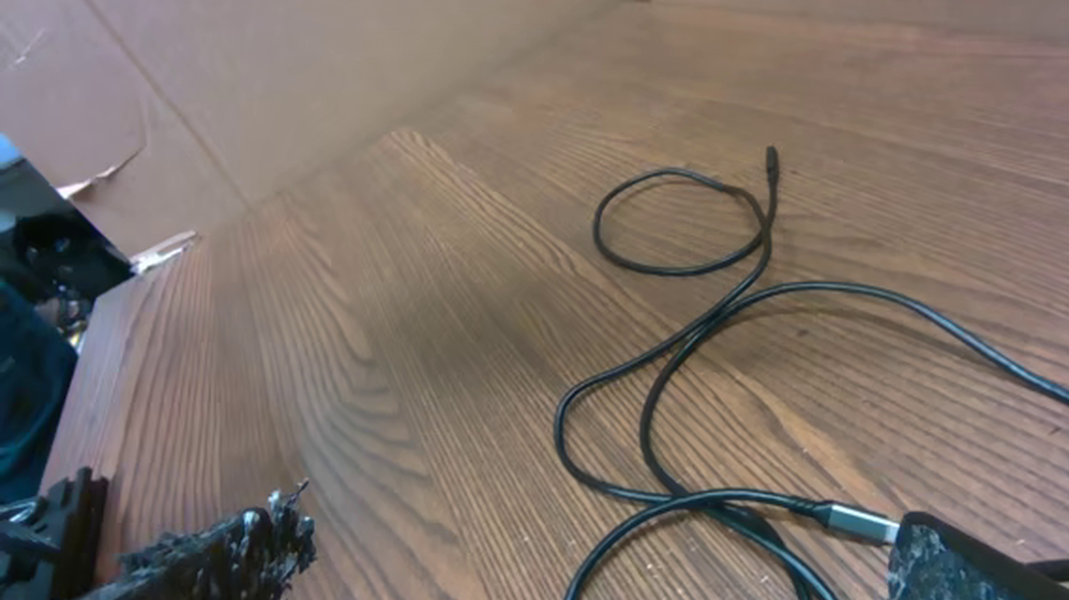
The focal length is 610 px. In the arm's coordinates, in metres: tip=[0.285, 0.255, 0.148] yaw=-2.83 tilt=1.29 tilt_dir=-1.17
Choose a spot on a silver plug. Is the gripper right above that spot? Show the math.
Silver plug: at (855, 523)
Spot straight below the gripper: below the image
Error right in the image ≈ 0.057 m
Error up in the image ≈ 0.079 m
Image right, in the arm's axes = (cos(yaw), sin(yaw)) = (cos(-2.83), sin(-2.83)) = (-0.952, -0.307)
Image up, in the arm's axes = (-sin(yaw), cos(yaw)) = (0.307, -0.952)
Move = error right * image right + error up * image up = 0.057 * (-0.952, -0.307) + 0.079 * (0.307, -0.952) = (-0.030, -0.093) m
New position = tip + move = (0.285, 0.255) + (-0.030, -0.093) = (0.255, 0.162) m
Distance to move = sqrt((-0.030)^2 + (-0.093)^2) = 0.098 m
Lined up (within 0.02 m)? 0.098 >= 0.02, so no
